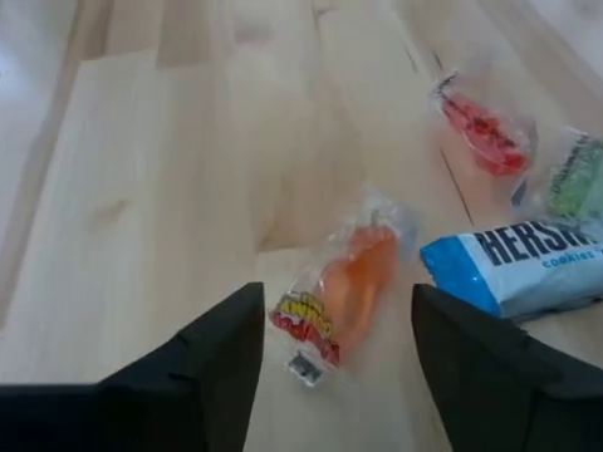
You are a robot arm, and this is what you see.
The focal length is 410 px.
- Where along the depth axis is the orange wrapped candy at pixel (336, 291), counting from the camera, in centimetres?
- 11.9 cm
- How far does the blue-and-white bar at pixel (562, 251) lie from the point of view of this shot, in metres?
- 0.122 m
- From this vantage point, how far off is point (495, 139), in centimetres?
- 13.9 cm
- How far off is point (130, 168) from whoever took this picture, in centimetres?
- 17.3 cm
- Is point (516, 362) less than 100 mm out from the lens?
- yes
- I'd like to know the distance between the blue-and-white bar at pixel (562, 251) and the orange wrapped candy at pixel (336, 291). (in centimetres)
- 7.0 cm
